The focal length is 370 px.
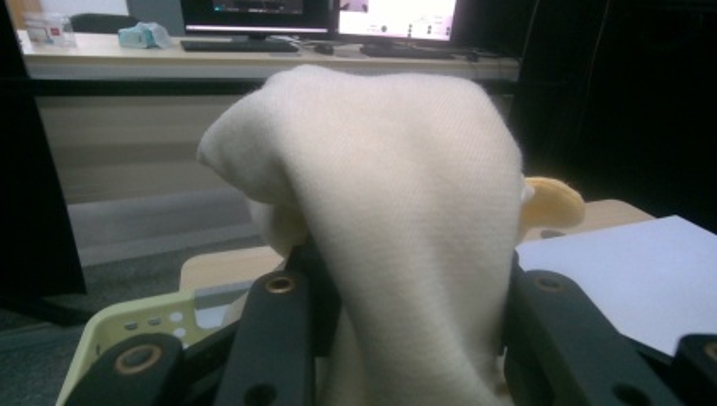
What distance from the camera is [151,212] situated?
1.533 m

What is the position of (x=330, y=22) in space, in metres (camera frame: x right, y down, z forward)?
(-0.123, -0.787, 1.594)

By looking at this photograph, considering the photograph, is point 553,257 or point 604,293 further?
point 553,257

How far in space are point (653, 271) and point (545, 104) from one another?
1115 millimetres

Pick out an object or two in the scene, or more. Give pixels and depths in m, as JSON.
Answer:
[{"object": "cloth", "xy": [398, 210], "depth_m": 0.067}]

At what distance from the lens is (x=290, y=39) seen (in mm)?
1573

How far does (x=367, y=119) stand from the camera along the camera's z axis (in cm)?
7.5

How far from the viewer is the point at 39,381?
90.0 centimetres

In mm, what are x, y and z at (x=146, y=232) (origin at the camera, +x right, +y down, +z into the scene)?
(-831, 114, 1427)

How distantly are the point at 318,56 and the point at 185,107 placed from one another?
1.710ft

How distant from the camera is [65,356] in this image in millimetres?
959

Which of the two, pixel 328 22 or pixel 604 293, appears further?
pixel 328 22

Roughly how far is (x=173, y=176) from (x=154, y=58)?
408 mm

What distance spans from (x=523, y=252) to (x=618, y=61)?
1207mm

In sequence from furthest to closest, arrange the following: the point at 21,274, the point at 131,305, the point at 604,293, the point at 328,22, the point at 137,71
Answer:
the point at 328,22, the point at 137,71, the point at 21,274, the point at 604,293, the point at 131,305

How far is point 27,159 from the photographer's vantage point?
86.3cm

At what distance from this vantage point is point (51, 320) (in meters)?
0.988

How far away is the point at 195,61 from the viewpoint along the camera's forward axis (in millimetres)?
1138
